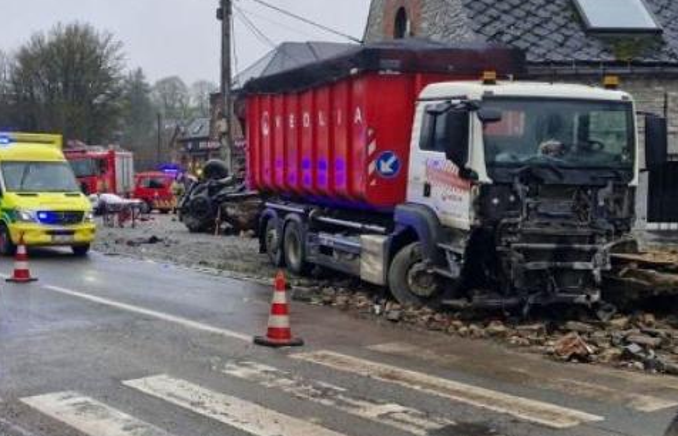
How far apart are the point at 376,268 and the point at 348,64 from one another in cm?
288

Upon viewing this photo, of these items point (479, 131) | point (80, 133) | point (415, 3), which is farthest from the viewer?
point (80, 133)

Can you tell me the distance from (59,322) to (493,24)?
1163 centimetres

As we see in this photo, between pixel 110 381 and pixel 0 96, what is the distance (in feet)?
212

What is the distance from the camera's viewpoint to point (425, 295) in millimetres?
12412

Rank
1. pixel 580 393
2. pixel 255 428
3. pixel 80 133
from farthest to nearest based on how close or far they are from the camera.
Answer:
pixel 80 133 > pixel 580 393 > pixel 255 428

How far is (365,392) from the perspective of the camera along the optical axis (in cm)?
797

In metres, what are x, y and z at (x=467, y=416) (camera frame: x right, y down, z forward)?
(0.97, 1.49, 7.22)

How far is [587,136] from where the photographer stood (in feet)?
37.3

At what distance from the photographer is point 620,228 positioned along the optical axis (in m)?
11.3

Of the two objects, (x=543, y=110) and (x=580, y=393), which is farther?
(x=543, y=110)

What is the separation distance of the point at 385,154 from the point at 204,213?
1405cm

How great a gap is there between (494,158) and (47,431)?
621 centimetres

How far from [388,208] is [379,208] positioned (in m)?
0.13

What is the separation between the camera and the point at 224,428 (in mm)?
6803

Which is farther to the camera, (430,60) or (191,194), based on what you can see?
(191,194)

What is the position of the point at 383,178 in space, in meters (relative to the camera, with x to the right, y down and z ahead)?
(0.61, -0.54, 13.14)

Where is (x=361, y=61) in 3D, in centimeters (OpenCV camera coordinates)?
(30, -214, 1309)

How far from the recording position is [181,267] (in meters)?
18.2

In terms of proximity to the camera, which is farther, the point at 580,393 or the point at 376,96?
the point at 376,96

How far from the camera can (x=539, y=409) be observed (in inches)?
295

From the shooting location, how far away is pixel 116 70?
64.3 meters

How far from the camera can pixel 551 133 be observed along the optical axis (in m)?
11.2
